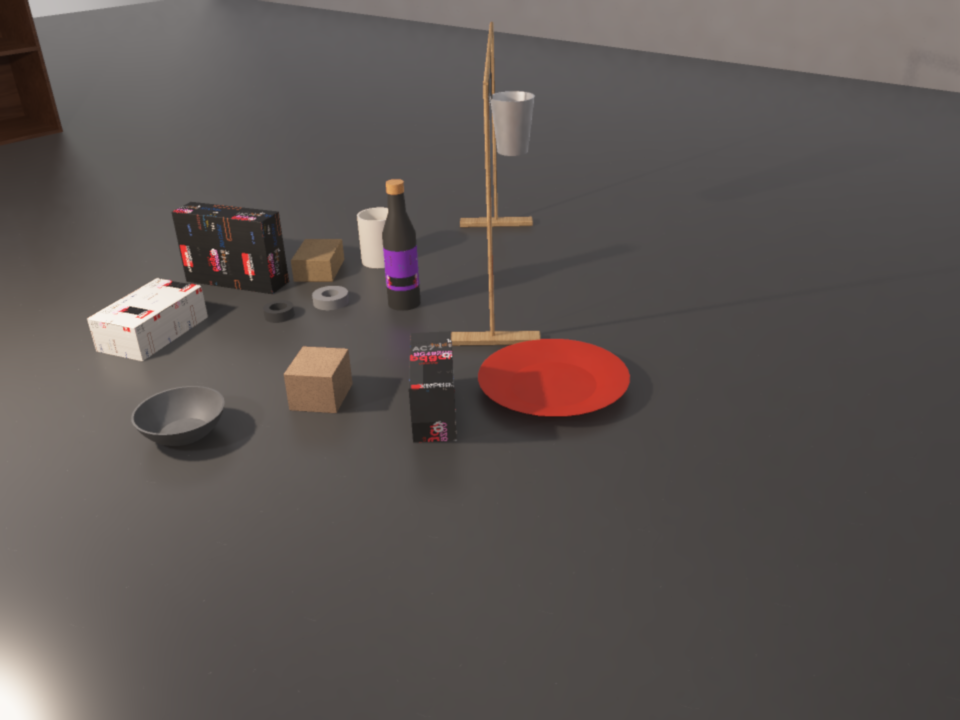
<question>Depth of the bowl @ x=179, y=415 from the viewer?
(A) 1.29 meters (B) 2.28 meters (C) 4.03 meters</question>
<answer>A</answer>
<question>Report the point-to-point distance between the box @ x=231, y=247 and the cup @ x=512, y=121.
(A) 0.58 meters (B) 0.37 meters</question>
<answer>A</answer>
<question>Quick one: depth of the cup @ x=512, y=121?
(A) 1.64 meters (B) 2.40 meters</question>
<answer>A</answer>
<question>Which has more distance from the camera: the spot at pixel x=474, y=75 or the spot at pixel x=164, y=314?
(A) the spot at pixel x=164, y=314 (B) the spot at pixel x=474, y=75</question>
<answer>B</answer>
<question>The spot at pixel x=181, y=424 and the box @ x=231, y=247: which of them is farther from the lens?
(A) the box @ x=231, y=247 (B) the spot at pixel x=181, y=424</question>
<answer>A</answer>
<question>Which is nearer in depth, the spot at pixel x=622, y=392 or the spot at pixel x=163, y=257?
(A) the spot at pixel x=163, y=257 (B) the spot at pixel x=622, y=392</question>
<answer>B</answer>
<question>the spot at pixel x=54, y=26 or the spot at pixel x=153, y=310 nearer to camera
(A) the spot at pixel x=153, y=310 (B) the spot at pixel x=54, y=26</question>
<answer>A</answer>
